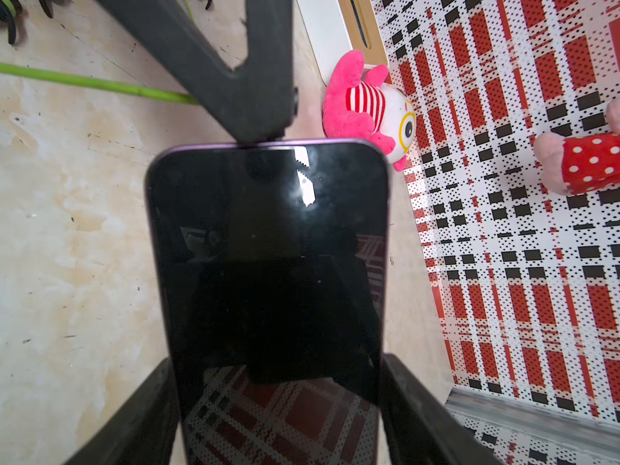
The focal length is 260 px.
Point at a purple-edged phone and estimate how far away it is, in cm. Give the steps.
Position in the image: (268, 264)
Endpoints: (161, 303), (383, 303)
Size in pixels = 383 - 161 = 222 px
Real size ≈ 6.9 cm
Distance = focal length × real size / size in pixels = 260 × 6.9 / 222 = 8.1 cm
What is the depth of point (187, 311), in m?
0.08
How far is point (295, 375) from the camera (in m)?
0.09
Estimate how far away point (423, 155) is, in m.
0.59
